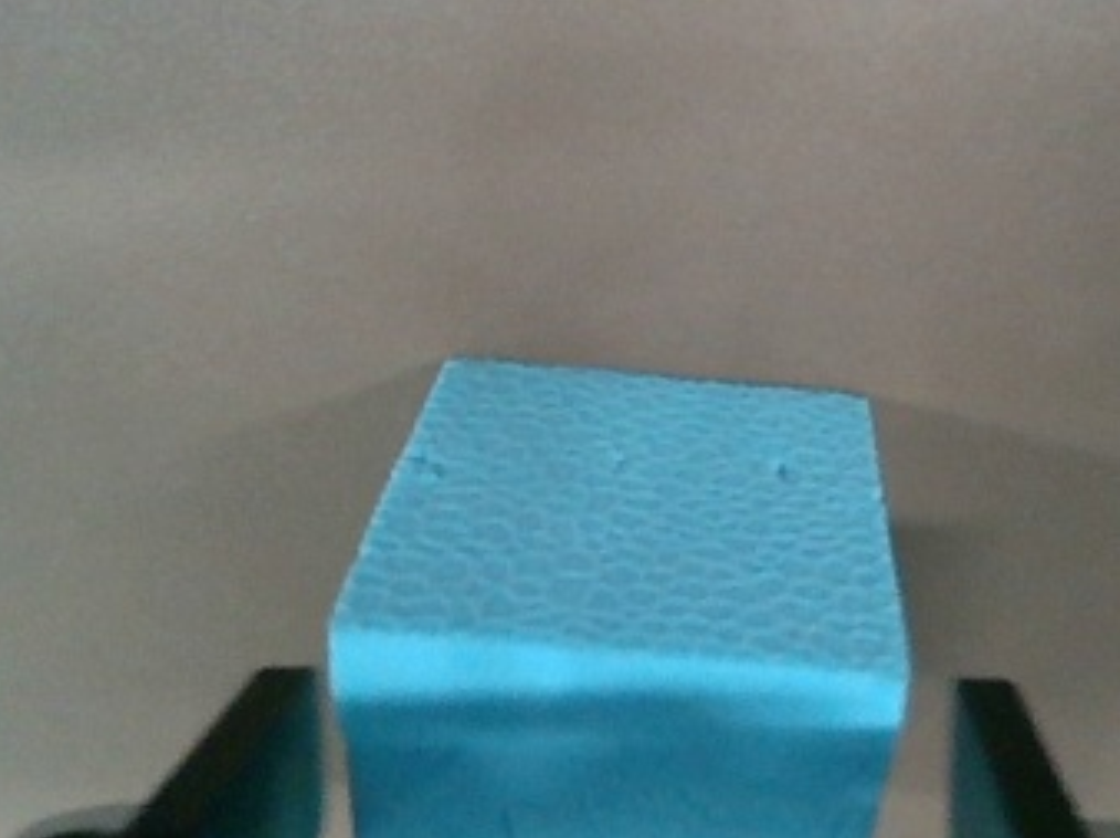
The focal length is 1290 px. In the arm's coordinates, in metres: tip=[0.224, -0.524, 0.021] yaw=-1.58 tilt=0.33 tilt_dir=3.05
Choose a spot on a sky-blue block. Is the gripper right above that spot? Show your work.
Sky-blue block: at (614, 707)
Going straight down, the gripper lands at: (635, 760)
Error right in the picture ≈ 0.002 m
Error up in the picture ≈ 0.032 m
Picture right, in the arm's axes = (cos(yaw), sin(yaw)) = (cos(-1.58), sin(-1.58)) = (-0.009, -1.000)
Picture up, in the arm's axes = (-sin(yaw), cos(yaw)) = (1.000, -0.009)
Move = error right · picture right + error up · picture up = 0.002 · (-0.009, -1.000) + 0.032 · (1.000, -0.009) = (0.032, -0.002) m
Target = tip + move = (0.224, -0.524) + (0.032, -0.002) = (0.256, -0.526) m
Distance to move = √(0.032² + (-0.002)²) = 0.032 m
Lined up (within 0.02 m)? 0.032 ≥ 0.02, so no
